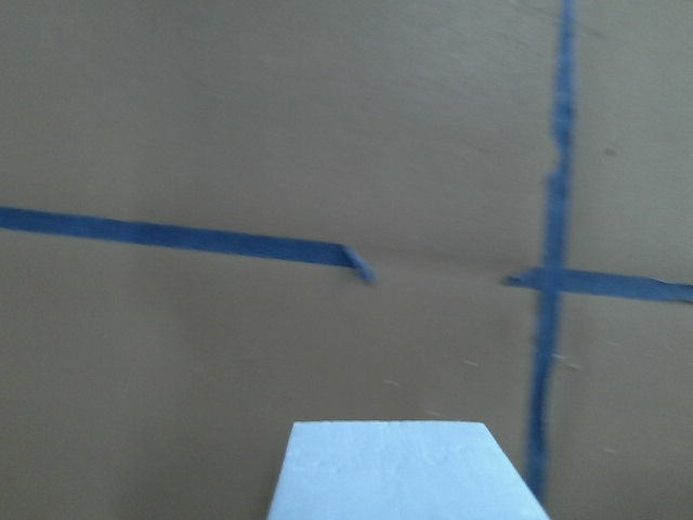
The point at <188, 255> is 0.0 cm above the work surface.
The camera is 22.0 cm above the work surface.
